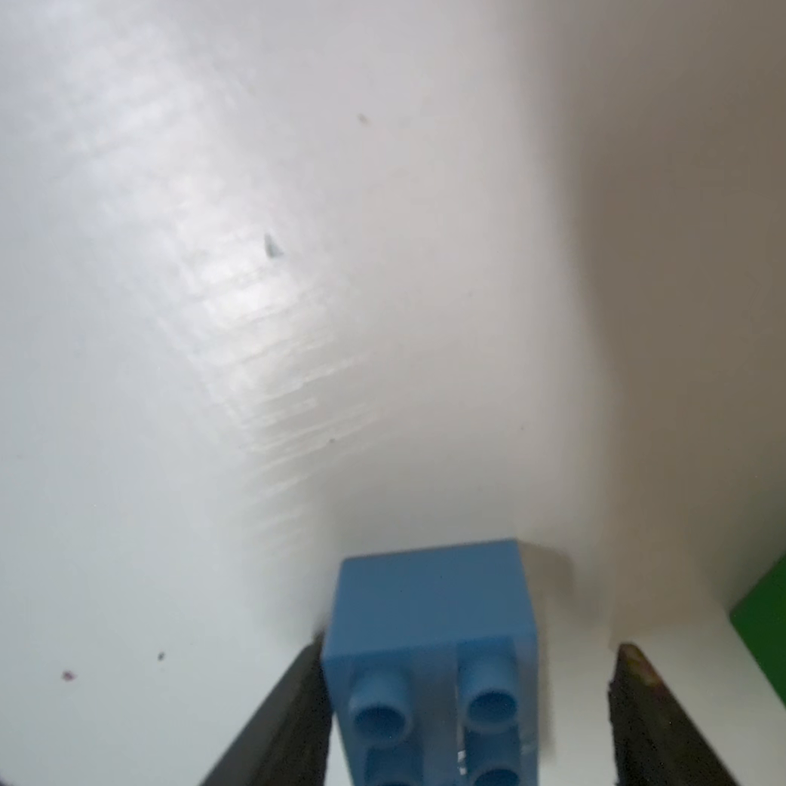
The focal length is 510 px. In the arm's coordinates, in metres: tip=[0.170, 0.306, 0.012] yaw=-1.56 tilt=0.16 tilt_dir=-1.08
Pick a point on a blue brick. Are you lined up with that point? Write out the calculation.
Blue brick: at (434, 598)
Spot straight below the gripper: (470, 683)
Gap right in the image ≈ -0.007 m
Gap up in the image ≈ 0.025 m
Image right, in the arm's axes = (cos(yaw), sin(yaw)) = (cos(-1.56), sin(-1.56)) = (0.011, -1.000)
Image up, in the arm's axes = (-sin(yaw), cos(yaw)) = (1.000, 0.011)
Move = gap right × image right + gap up × image up = -0.007 × (0.011, -1.000) + 0.025 × (1.000, 0.011) = (0.025, 0.007) m
Target = tip + move = (0.170, 0.306) + (0.025, 0.007) = (0.195, 0.313) m
Length of the move = √(0.025² + 0.007²) = 0.026 m
Lined up (within 0.02 m)? 0.026 ≥ 0.02, so no
